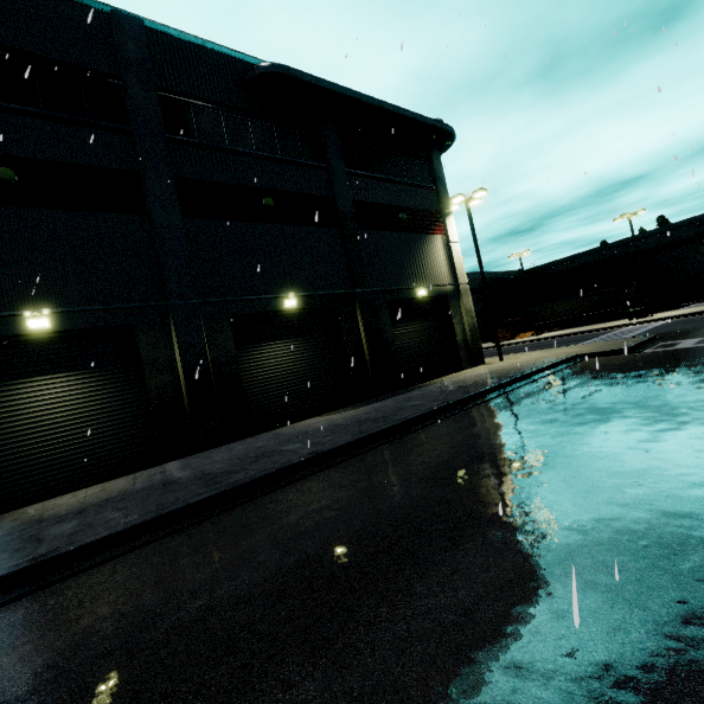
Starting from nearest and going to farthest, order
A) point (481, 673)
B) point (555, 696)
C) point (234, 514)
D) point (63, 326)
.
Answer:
point (555, 696)
point (481, 673)
point (234, 514)
point (63, 326)

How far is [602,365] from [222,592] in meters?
15.5

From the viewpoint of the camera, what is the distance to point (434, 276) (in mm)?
21204

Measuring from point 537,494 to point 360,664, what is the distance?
3.29 metres

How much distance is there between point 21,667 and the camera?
3582 mm

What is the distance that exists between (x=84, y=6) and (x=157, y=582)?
16.9 m

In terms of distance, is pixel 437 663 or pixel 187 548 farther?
pixel 187 548

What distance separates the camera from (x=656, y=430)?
6628mm

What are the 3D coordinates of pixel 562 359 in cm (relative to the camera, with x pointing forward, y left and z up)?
(1706, -926, -34)

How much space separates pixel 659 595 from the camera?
3.02 m

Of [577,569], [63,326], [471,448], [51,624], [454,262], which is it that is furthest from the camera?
[454,262]

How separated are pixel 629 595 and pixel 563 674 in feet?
3.31

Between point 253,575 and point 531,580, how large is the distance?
3.00m

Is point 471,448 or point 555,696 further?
point 471,448

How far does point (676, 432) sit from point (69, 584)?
9460mm

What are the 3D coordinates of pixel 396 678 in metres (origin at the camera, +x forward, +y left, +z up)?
(2.71, -0.31, -2.30)

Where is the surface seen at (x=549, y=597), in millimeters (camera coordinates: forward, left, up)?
(3209, -1623, -2031)

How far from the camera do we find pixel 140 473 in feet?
34.7

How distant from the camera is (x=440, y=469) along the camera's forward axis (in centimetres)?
680

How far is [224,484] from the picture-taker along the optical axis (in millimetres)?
7690

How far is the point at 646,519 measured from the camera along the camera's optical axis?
13.3 feet

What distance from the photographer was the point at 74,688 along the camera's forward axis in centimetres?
319

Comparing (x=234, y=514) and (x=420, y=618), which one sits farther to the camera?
(x=234, y=514)
